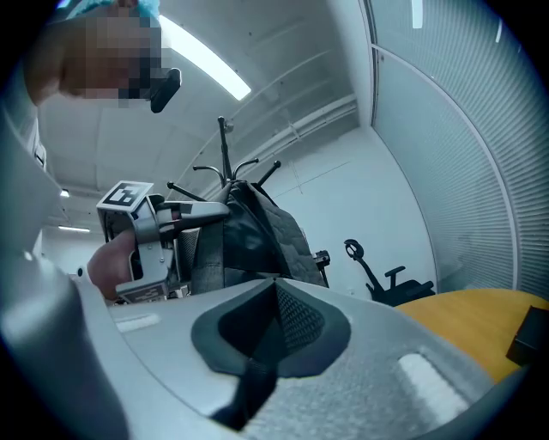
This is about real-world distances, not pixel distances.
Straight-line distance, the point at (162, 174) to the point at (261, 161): 2.5 metres.
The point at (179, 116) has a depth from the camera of 1.5 metres.
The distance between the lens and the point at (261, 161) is 2.0 metres.
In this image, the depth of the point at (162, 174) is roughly 2.5 metres.
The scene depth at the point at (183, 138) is 1.9 metres.
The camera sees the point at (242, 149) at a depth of 2.3 metres.
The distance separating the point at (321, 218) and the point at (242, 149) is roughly 2.0 metres.
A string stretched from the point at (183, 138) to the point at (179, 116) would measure 0.5 metres.
